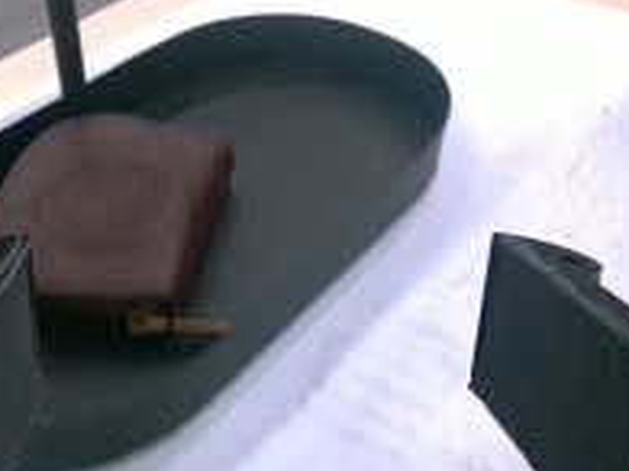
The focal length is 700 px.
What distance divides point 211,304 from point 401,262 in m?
0.081

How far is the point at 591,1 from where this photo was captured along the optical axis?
50.3cm

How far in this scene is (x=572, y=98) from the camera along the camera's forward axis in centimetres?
40.4

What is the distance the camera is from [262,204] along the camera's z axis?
1.053ft

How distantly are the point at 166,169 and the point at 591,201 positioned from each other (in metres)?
0.190

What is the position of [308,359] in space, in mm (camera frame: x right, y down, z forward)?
(-3, 45, 257)

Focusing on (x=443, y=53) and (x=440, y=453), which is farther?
(x=443, y=53)

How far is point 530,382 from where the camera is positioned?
0.101 meters

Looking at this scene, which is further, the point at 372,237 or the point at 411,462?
the point at 372,237

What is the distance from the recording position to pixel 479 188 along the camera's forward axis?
339mm

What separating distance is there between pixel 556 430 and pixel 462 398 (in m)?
0.160

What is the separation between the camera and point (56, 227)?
0.257 meters

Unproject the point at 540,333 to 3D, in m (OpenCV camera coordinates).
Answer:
(0.029, 0.013, 0.098)

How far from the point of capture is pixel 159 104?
372mm

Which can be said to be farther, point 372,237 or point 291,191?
point 291,191

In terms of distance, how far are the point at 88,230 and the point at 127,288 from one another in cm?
3.3

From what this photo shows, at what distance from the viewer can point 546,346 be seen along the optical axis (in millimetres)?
97
